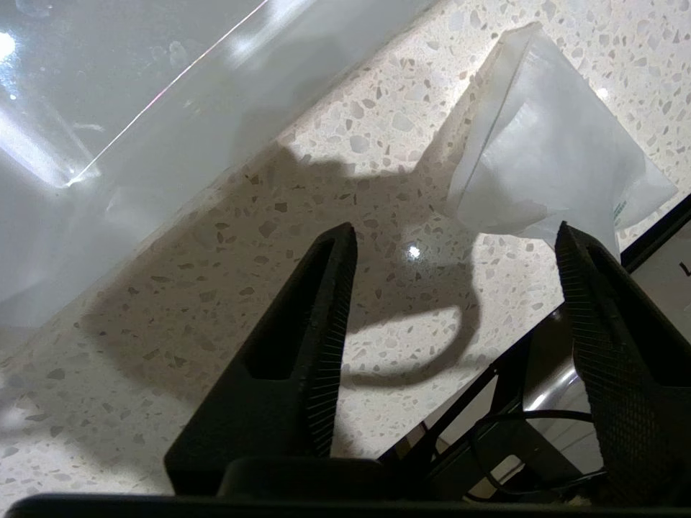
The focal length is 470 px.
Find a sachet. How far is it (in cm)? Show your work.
Pixel: (555, 165)
Opposite edges: (462, 225), (606, 106)
Size in pixels = √((606 - 462)² + (225 - 106)²) = 187 px
Real size ≈ 6.5 cm
Depth = focal length × real size / size in pixels = 470 × 6.5 / 187 = 16.3 cm
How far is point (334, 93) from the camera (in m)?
0.132
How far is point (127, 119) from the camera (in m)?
0.220
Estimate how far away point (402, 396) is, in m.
0.193
